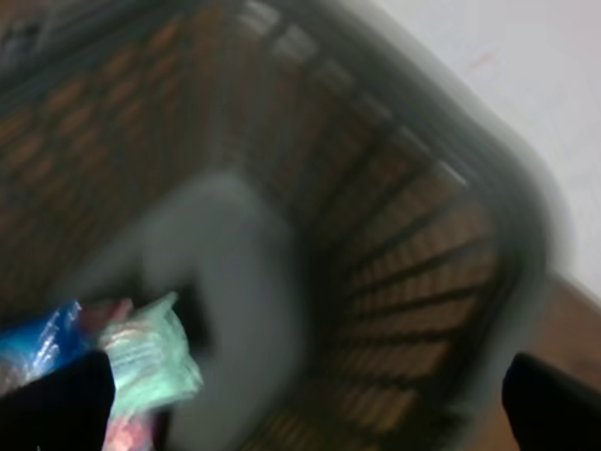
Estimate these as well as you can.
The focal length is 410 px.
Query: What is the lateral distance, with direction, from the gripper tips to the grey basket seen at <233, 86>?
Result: Left 0.063m
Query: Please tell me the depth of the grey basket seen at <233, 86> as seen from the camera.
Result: 0.359m
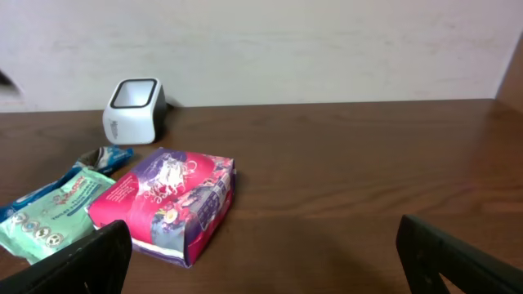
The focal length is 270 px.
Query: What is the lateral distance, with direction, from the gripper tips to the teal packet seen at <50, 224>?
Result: Left 0.218m
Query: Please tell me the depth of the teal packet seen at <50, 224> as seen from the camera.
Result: 0.273m
